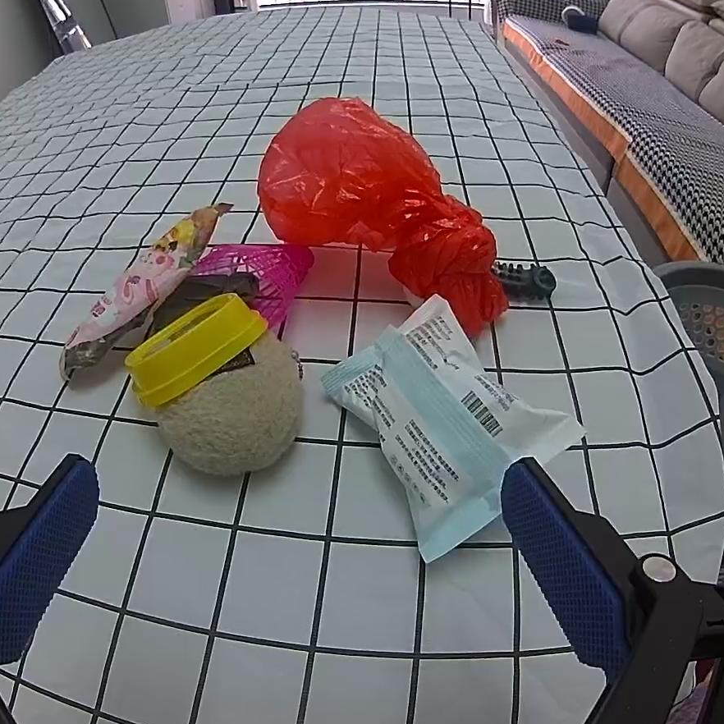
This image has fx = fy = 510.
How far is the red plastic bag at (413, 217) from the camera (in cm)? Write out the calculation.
Actual span ≈ 13.1 cm
Edge pixels: (270, 144), (495, 259)
Apparent span = √((495 - 270)² + (259 - 144)²) = 253 px
Depth = focal length · actual span / apparent span = 510 · 13.1 / 253 = 26.4 cm
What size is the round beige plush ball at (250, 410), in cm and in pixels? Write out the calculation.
Actual span ≈ 6.3 cm
Edge pixels: (181, 460), (300, 375)
Apparent span = √((300 - 181)² + (460 - 375)²) = 146 px
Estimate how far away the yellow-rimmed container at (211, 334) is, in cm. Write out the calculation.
Actual span ≈ 6.2 cm
Edge pixels: (135, 387), (248, 308)
Apparent span = √((248 - 135)² + (387 - 308)²) = 138 px
Depth = focal length · actual span / apparent span = 510 · 6.2 / 138 = 22.9 cm
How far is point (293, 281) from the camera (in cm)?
28.7
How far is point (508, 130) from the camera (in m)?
0.450
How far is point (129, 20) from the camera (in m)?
2.039
